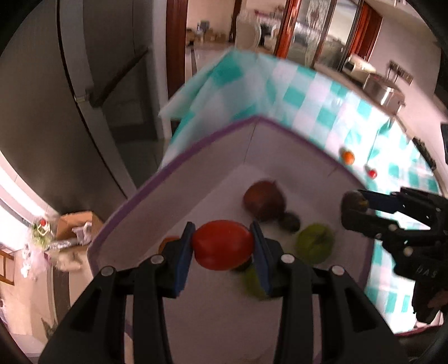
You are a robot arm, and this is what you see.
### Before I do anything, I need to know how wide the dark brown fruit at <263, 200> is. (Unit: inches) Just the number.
2.2

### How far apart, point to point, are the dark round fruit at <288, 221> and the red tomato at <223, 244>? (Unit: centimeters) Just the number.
19.1

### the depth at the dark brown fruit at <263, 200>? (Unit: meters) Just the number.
0.238

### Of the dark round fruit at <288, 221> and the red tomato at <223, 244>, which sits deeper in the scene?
dark round fruit

